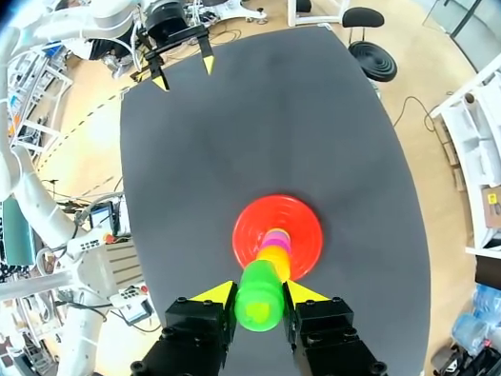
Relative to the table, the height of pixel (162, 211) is 0.0 centimeters.
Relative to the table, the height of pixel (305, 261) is 2.0 centimeters.
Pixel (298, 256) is 2.0 centimeters above the table.
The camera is 38.9 centimeters above the table.
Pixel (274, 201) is 1.8 centimeters above the table.
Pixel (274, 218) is 2.0 centimeters above the table.
